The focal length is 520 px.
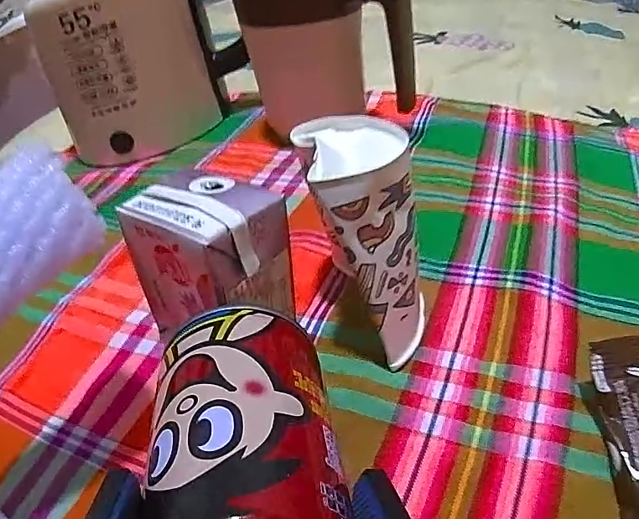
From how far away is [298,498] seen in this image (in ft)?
0.321

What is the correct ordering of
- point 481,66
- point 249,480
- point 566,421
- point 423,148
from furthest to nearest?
1. point 481,66
2. point 423,148
3. point 566,421
4. point 249,480

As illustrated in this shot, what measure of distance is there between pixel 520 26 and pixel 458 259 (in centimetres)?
89.0

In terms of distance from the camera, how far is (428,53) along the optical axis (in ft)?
2.558

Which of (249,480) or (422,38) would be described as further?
(422,38)

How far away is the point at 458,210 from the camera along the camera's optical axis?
0.285 m

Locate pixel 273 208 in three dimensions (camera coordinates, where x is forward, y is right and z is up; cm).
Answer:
(16.9, -1.5, 1.7)

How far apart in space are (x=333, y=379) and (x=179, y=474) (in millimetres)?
107

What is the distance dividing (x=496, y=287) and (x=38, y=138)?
0.726 metres

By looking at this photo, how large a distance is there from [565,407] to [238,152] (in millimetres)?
286

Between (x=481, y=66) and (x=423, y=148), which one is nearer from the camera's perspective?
(x=423, y=148)

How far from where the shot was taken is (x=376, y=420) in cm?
18.5

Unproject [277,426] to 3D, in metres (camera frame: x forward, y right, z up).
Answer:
(0.113, -0.009, -0.038)

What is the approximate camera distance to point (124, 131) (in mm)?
397

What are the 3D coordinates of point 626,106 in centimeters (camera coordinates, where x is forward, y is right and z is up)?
(59.8, 42.3, 22.5)

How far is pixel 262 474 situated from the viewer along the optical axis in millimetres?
100

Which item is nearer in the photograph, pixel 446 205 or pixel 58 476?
pixel 58 476

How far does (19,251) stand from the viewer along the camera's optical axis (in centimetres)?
12.9

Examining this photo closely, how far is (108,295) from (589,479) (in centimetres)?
24.4

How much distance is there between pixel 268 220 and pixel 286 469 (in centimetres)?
8.8

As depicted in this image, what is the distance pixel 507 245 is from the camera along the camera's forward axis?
25.7cm

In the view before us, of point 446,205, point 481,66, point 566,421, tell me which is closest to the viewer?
point 566,421

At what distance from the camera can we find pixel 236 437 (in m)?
0.108
